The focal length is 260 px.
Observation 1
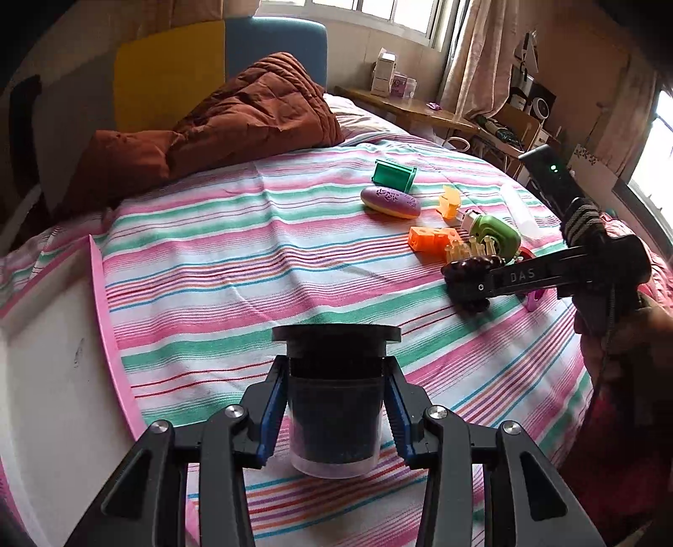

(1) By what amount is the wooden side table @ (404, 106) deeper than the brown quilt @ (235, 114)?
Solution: 49.2 centimetres.
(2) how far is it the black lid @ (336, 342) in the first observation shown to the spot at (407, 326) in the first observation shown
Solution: 12.1 centimetres.
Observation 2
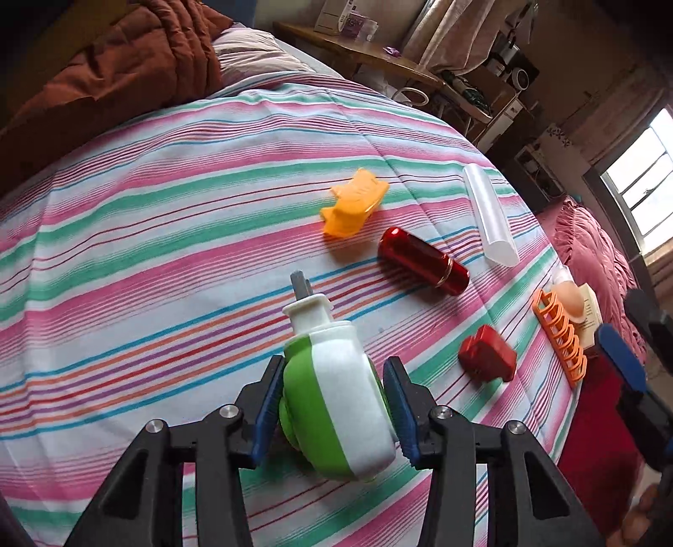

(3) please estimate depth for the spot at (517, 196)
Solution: 39.1 centimetres.
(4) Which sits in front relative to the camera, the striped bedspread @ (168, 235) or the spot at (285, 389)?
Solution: The spot at (285, 389).
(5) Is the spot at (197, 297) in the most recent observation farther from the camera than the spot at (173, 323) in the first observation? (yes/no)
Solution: No.
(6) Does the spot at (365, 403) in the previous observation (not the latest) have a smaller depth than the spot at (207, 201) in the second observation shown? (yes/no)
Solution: Yes.
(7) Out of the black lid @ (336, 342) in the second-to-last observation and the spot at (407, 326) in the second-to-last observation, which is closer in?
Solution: The black lid @ (336, 342) in the second-to-last observation.
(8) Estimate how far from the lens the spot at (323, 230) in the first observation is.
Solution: 26.5 centimetres.
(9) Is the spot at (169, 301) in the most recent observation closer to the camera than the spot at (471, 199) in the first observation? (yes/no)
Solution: Yes.
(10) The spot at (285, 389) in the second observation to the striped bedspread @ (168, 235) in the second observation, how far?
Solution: 11.8 centimetres.
